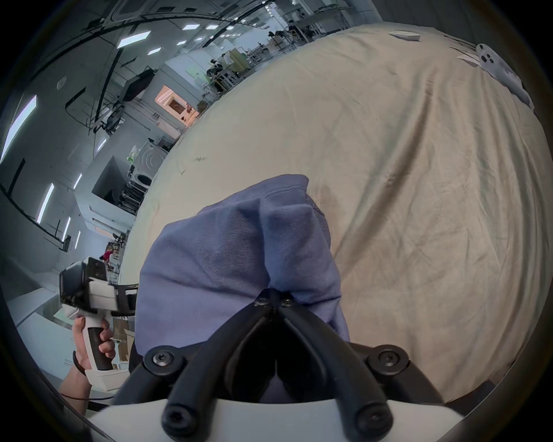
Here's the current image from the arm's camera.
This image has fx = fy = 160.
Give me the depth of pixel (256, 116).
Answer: Somewhere near 25.5 centimeters.
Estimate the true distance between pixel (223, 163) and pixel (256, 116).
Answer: That's roughly 11.1 centimeters.
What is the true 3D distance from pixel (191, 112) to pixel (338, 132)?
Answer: Approximately 786.1 centimeters.
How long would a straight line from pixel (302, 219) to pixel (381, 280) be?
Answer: Estimated: 5.5 centimeters.
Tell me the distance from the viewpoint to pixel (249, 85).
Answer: Around 46.6 centimeters.
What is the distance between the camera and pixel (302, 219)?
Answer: Maybe 8.2 centimeters.
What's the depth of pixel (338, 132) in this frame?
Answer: 13.2 centimeters from the camera.
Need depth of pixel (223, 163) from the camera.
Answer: 24.0 centimeters or so.
